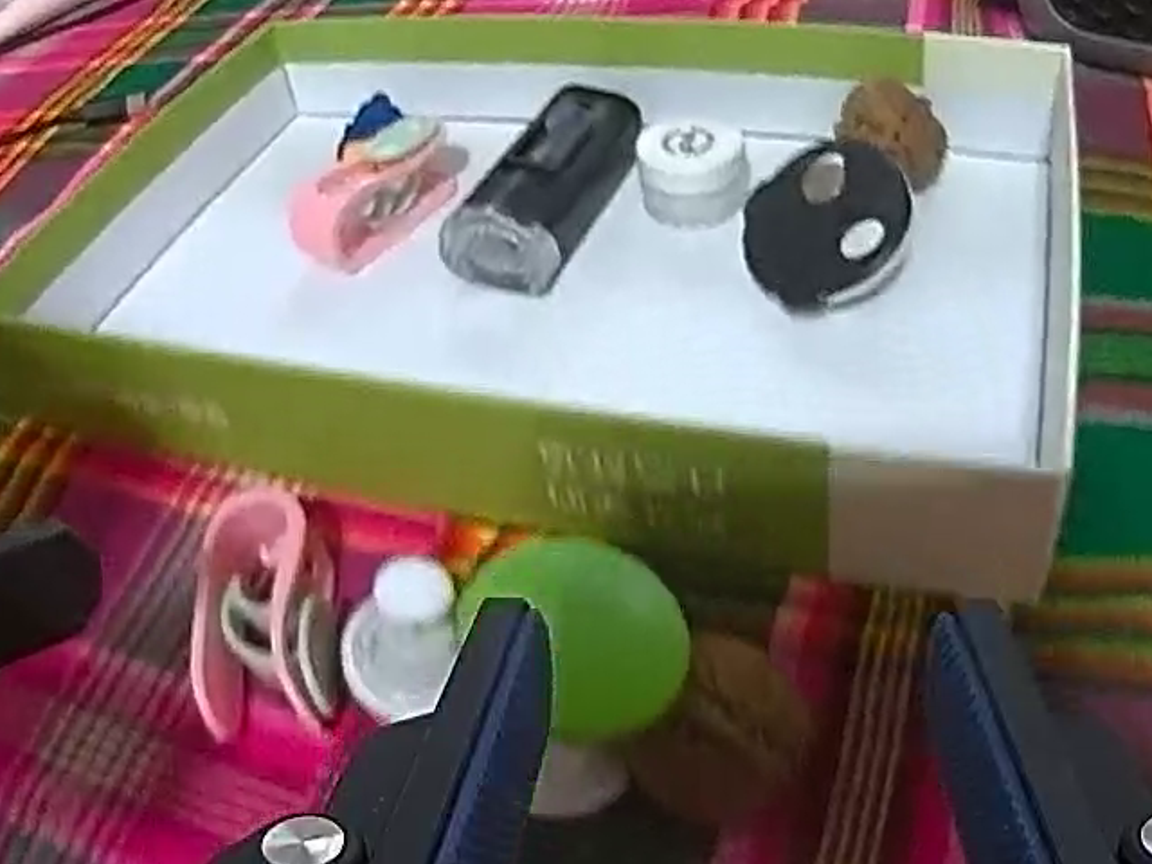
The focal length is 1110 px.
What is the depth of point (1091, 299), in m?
0.25
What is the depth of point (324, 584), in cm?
18.9
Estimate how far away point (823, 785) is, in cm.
16.5
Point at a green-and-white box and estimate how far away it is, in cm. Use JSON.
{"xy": [539, 467], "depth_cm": 19.0}
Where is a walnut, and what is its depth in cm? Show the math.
Location: (895, 128)
Edges: (849, 94), (946, 156)
Size in pixels = √((946 - 849)² + (156 - 94)²) = 115 px
Actual size ≈ 2.8 cm
Depth = focal length × actual size / size in pixels = 1110 × 2.8 / 115 = 27.0 cm
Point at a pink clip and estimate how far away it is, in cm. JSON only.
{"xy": [251, 609], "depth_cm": 18.1}
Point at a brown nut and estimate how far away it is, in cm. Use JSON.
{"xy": [737, 720], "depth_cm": 15.3}
